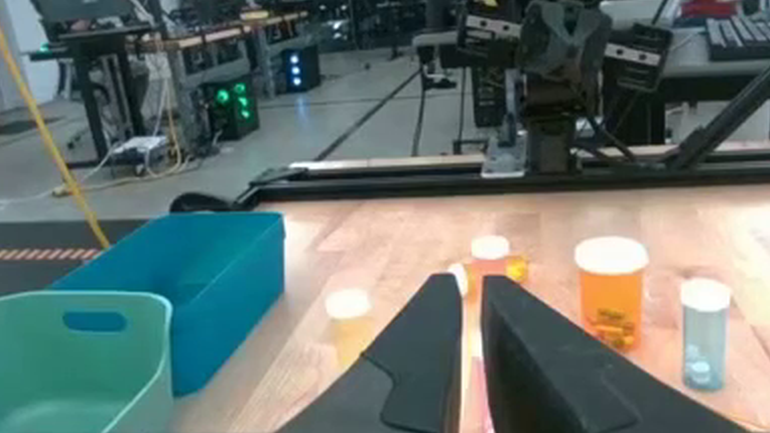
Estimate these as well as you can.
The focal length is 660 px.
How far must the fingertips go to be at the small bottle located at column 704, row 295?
12.1 in away.

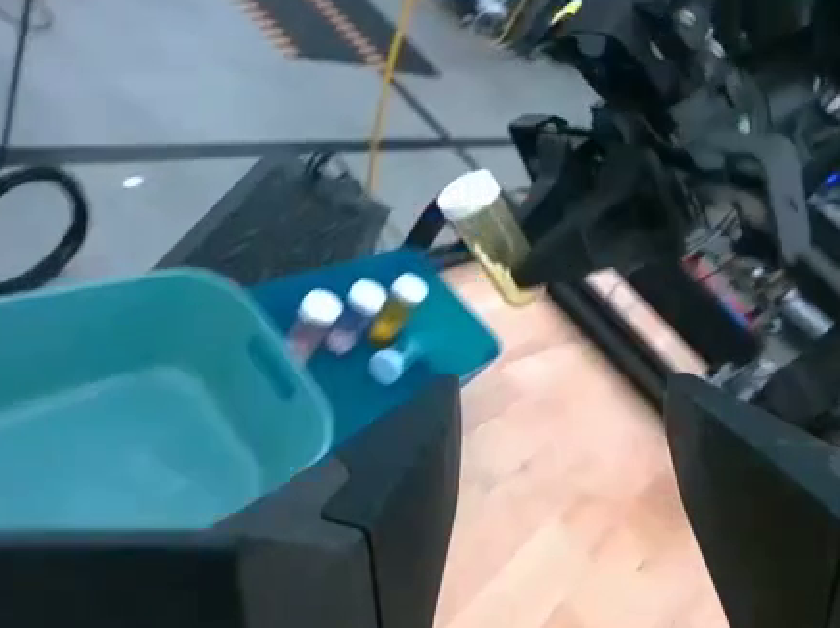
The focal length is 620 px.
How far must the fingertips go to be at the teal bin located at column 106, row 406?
14.1 in away.

